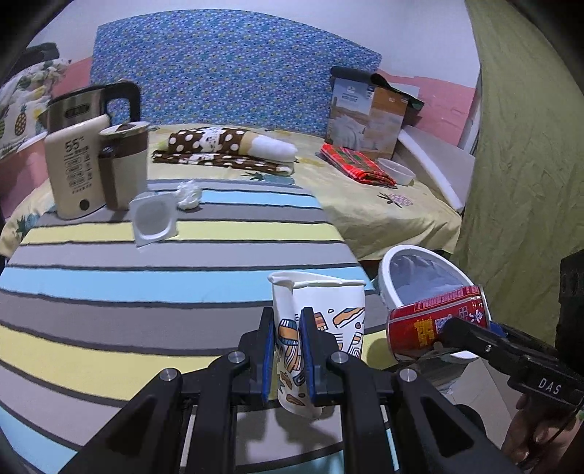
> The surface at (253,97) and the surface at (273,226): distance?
Approx. 124.7 cm
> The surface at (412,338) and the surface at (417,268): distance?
Approx. 29.6 cm
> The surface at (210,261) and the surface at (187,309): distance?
Approx. 7.3 cm
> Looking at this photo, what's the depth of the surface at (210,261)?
Approx. 25.7 cm
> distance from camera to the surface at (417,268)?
Approx. 39.7 cm
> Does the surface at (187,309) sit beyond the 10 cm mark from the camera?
Yep
